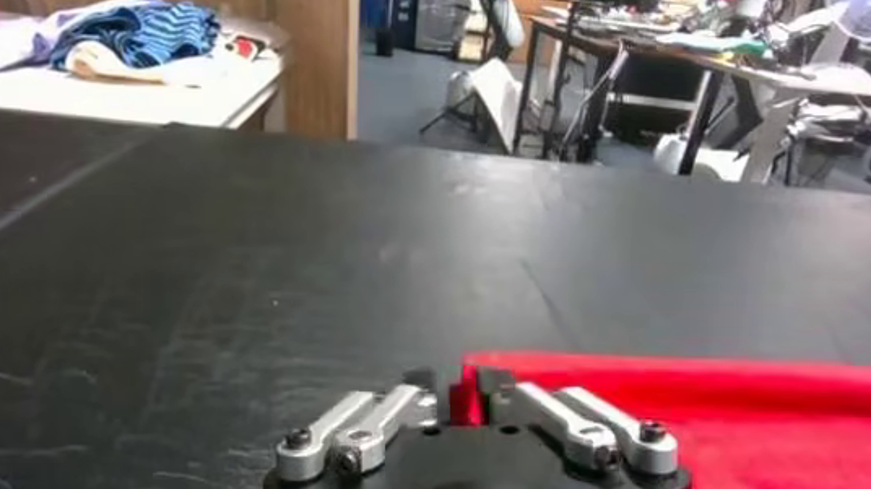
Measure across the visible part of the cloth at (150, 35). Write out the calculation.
True span ~ 20.5 cm
Opposite edges: (57, 43), (217, 30)
Span in the image = sqrt((217 - 57)**2 + (43 - 30)**2) = 161 px
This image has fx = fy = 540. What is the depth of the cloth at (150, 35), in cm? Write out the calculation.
Distance from the camera = focal length * true span / span in the image = 540 * 20.5 / 161 = 68.8 cm
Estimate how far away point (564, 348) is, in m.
0.292
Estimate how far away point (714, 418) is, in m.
0.238
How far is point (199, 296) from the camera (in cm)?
29.3
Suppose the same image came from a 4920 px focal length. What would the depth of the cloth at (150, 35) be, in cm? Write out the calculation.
Distance from the camera = focal length * true span / span in the image = 4920 * 20.5 / 161 = 626.5 cm
